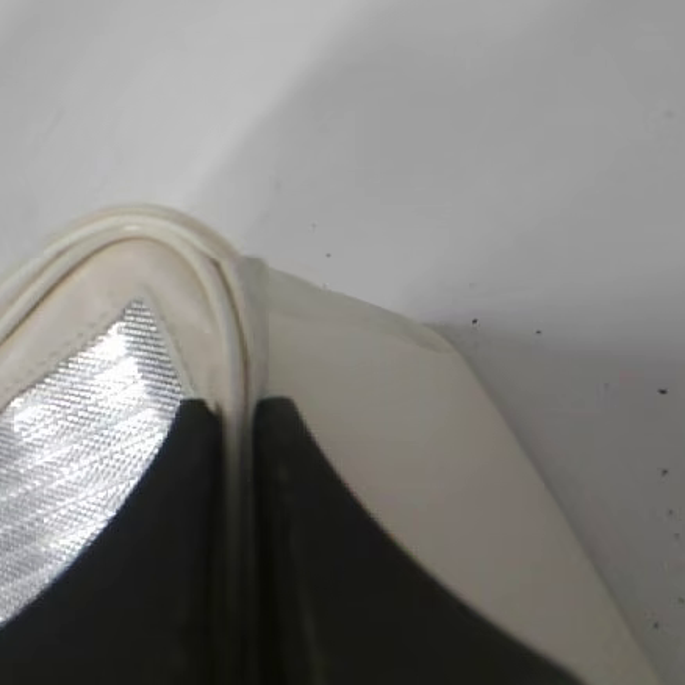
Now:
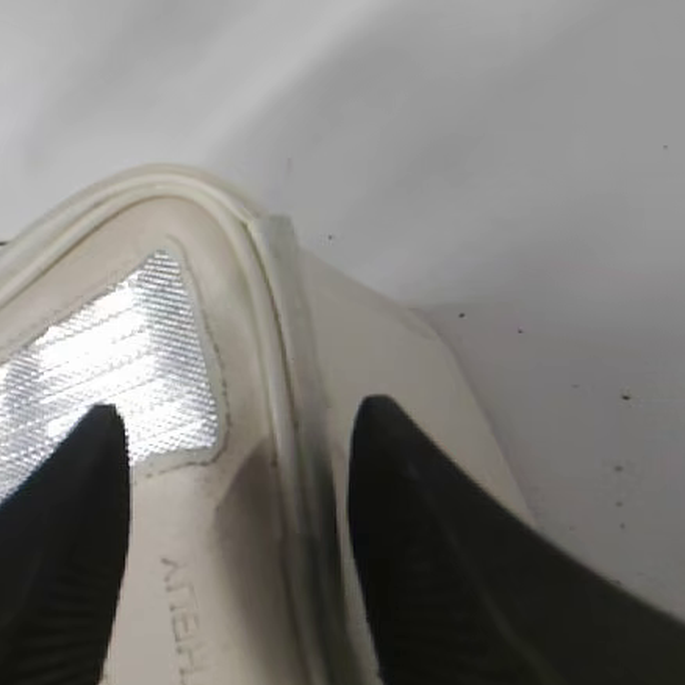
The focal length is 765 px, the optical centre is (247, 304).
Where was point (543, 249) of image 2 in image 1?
[560, 246]
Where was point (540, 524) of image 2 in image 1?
[588, 547]
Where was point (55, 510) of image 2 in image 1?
on the gripper
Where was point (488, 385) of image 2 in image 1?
[516, 398]
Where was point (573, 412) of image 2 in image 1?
[611, 420]
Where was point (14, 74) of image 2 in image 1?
[8, 123]
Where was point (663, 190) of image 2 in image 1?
[684, 168]
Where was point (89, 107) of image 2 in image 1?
[83, 147]
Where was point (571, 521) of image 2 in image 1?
[622, 541]
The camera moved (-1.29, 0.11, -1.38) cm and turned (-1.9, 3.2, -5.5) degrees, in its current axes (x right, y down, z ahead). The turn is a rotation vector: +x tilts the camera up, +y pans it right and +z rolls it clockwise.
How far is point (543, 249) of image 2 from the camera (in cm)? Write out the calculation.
Match in image 1: (560, 246)
Lens distortion: small
Corrected for the turn = (560, 246) rotated by (1.9, -3.2, 5.5) degrees = (517, 250)
Shift in x = 517 - 543 = -26 px
Pixels from centre = 517 - 247 = 270 px
Depth = (focal length × move right - pixels from centre × move ahead) / shift = (765 × (-1.29) - 270 × (-1.38)) / (-26) = (-986.85 - (-372.6)) / (-26) = -614.25 / (-26) = 23.6 cm
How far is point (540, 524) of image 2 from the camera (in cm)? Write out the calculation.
Match in image 1: (588, 547)
Lens distortion: small
Corrected for the turn = (588, 547) rotated by (1.9, -3.2, 5.5) degrees = (512, 543)
Shift in x = 512 - 540 = -28 px
Pixels from centre = 512 - 247 = 265 px
Depth = (focal length × move right - pixels from centre × move ahead) / shift = (765 × (-1.29) - 265 × (-1.38)) / (-28) = (-986.85 - (-365.7)) / (-28) = -621.15 / (-28) = 22.2 cm
